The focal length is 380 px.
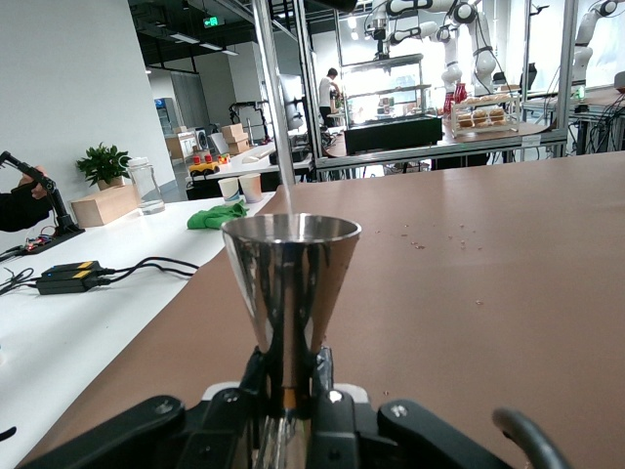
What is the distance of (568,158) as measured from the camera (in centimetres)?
118.8

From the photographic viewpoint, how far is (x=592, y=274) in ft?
1.708

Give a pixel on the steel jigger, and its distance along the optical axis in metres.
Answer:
(290, 283), 0.121 metres

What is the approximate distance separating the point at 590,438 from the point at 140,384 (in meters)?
0.439

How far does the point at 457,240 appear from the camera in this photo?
70.0 cm

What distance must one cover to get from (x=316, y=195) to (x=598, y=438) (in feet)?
3.159

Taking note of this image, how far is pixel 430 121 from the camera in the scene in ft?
6.094

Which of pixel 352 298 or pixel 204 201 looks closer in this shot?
pixel 352 298

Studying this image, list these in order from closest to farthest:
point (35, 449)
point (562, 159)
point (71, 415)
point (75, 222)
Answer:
point (35, 449), point (71, 415), point (562, 159), point (75, 222)

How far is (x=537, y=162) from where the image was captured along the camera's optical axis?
46.99 inches

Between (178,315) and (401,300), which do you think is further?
(178,315)

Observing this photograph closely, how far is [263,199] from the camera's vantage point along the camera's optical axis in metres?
1.300

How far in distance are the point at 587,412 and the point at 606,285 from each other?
0.246 m

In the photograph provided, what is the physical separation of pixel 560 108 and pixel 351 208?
4.452ft

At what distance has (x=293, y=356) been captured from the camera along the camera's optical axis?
5.38 inches

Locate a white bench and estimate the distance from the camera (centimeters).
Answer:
(68, 333), 58.8 centimeters

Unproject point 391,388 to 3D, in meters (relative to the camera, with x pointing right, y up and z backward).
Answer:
(0.075, -0.148, -0.373)

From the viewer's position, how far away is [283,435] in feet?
0.459

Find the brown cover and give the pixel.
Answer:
(508,323)

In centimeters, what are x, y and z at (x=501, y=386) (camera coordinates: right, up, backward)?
(17.6, -14.0, -35.6)
